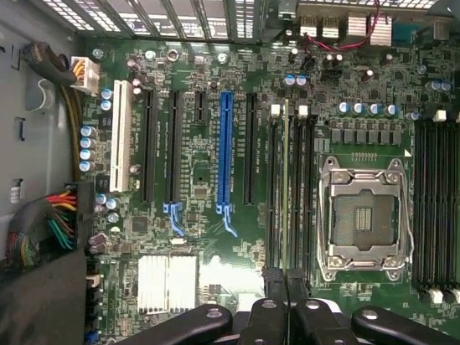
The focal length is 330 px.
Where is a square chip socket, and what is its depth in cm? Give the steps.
Location: (364, 233)
Opposite edges: (364, 169), (365, 270)
Span in the image = √((365 − 364)² + (270 − 169)²) = 101 px
Actual span ≈ 8.3 cm
Distance from the camera = focal length × actual span / span in the image = 330 × 8.3 / 101 = 27.1 cm
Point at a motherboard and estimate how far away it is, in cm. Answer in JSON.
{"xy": [239, 160], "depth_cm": 27.3}
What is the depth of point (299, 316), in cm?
9.6
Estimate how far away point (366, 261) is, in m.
0.273
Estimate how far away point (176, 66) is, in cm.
27.2
